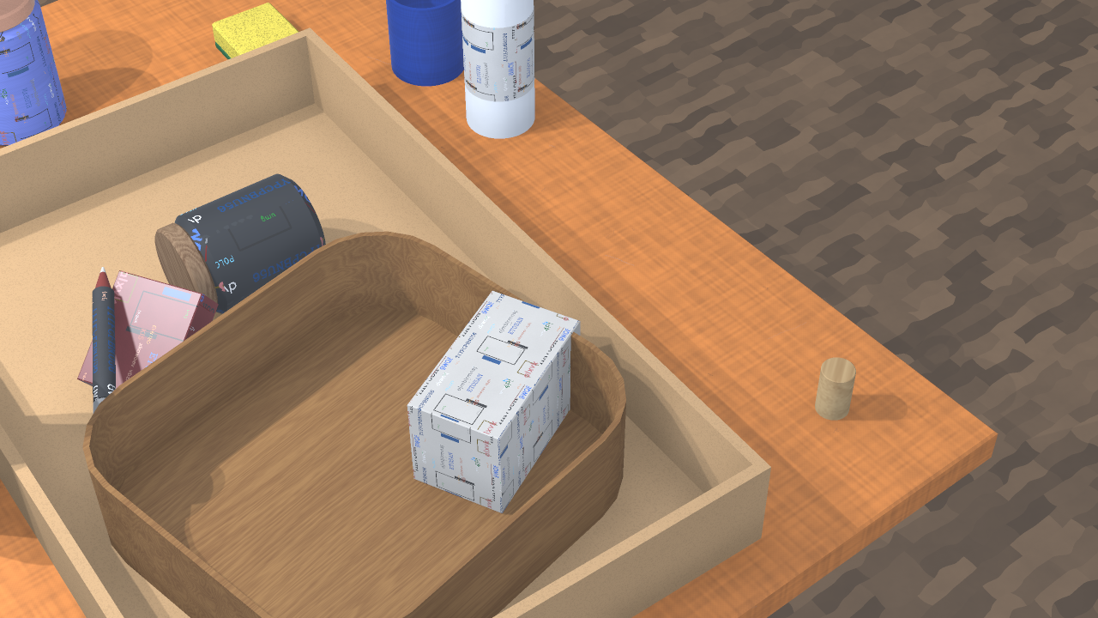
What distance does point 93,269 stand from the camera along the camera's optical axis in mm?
1319

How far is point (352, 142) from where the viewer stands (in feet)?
4.693

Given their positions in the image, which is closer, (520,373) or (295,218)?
(520,373)

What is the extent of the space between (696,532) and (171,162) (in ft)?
1.967

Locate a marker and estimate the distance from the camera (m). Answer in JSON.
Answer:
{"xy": [103, 340], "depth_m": 1.173}

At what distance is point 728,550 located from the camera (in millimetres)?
1114

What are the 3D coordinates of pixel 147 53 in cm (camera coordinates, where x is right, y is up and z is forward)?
(-36.7, 23.4, 152.8)

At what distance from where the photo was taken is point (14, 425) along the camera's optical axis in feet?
3.946

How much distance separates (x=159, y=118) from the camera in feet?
4.522

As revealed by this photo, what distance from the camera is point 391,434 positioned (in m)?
1.191

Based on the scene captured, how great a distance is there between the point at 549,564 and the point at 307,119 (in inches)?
20.59

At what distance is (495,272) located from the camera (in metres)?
1.296

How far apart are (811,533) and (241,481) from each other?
395mm

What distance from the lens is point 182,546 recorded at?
1026 millimetres

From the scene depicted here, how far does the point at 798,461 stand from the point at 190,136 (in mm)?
588

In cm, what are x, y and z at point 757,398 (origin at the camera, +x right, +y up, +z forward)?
(15.3, -6.6, 122.3)

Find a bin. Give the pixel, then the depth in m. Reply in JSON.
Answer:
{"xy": [328, 451], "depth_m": 1.180}

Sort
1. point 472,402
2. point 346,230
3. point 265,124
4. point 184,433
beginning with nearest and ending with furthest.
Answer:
point 472,402 → point 184,433 → point 346,230 → point 265,124

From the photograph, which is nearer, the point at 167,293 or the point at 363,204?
the point at 167,293
